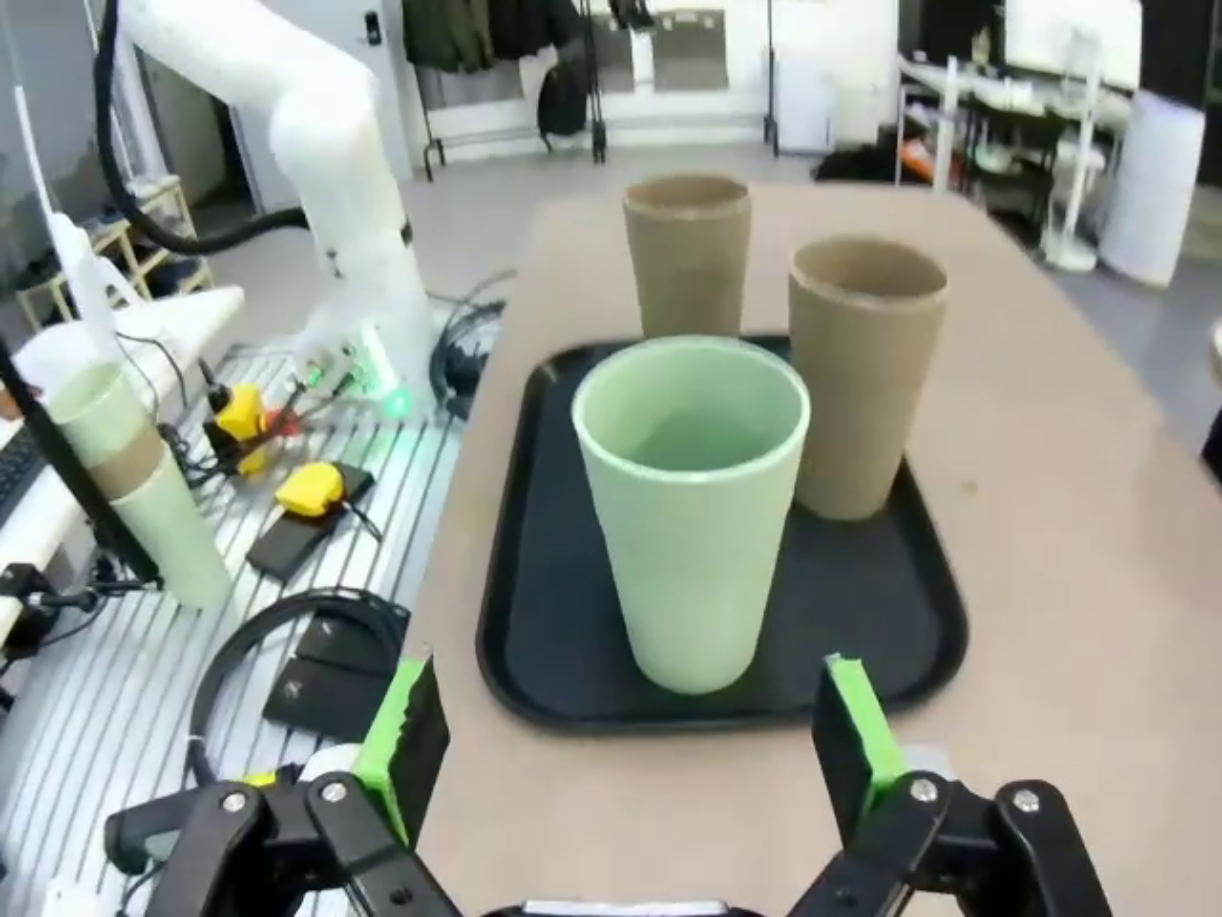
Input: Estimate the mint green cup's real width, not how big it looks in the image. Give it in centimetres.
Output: 7.4 cm
